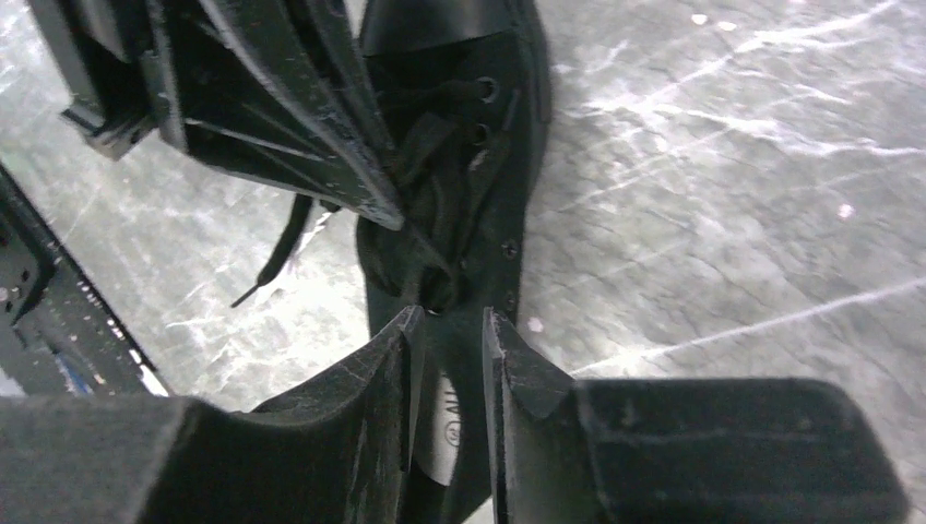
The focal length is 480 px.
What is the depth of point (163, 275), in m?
0.304
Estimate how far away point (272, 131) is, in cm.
15.5
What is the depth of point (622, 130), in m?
0.201
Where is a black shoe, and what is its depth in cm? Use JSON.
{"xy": [458, 68], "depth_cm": 17.7}
